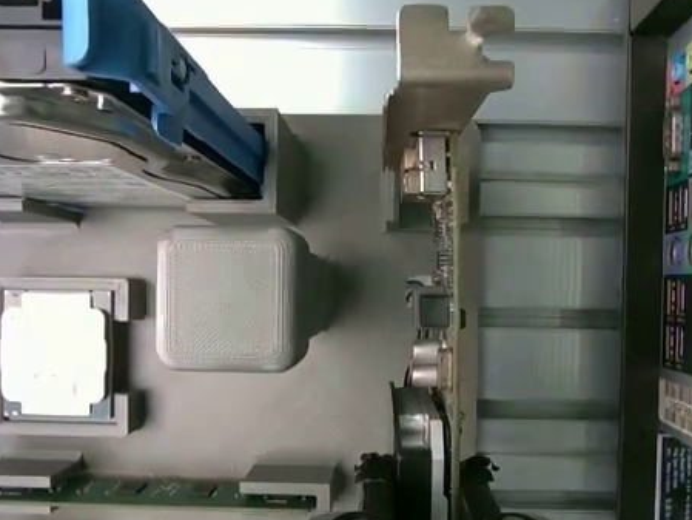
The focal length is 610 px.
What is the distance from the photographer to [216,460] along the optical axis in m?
0.26

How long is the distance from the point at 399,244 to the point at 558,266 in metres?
0.07

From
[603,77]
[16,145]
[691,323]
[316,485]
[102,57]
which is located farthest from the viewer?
[603,77]

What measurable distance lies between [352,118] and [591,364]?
0.15m

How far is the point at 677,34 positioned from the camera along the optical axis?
0.764 ft

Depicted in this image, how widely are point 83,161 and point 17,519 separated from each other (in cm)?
18.9

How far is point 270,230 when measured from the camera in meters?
0.12

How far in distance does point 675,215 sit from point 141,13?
202 mm

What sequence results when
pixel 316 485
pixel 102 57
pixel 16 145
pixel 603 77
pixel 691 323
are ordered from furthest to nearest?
pixel 603 77, pixel 316 485, pixel 691 323, pixel 16 145, pixel 102 57

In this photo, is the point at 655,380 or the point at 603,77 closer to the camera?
the point at 655,380

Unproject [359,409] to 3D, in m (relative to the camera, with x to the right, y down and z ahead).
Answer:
(0.006, 0.064, 0.258)

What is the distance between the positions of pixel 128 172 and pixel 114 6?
70 millimetres

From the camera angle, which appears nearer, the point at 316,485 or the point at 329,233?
the point at 316,485

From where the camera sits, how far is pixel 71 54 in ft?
0.35

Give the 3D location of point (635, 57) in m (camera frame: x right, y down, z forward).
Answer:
(0.118, -0.082, 0.242)

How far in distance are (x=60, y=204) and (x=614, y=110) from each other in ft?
0.77

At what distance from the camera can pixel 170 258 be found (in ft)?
0.40

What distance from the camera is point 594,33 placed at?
258 millimetres

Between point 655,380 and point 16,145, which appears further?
point 655,380

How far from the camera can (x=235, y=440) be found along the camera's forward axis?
26.2 cm

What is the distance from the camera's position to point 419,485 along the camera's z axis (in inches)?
5.29

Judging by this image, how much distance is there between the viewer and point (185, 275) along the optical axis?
0.399ft

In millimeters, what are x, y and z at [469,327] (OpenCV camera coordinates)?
(53, 29, 258)
